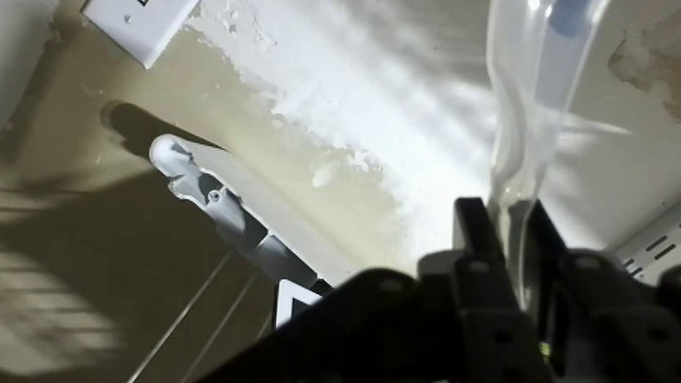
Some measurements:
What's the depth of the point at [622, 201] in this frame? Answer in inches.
19.6 inches
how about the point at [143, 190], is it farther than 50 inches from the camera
no
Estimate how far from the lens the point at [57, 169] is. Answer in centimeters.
60.3 centimeters
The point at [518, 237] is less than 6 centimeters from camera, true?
no
